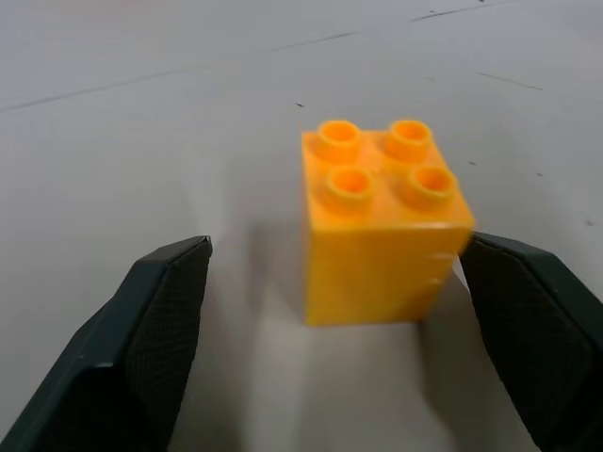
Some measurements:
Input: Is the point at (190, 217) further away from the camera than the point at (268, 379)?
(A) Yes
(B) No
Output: (A) Yes
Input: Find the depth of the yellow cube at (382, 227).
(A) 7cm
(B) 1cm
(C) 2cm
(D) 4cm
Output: (A) 7cm
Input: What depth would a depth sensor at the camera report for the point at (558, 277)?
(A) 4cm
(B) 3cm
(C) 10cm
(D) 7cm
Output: (D) 7cm
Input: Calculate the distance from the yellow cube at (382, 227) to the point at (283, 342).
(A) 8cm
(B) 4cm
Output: (B) 4cm
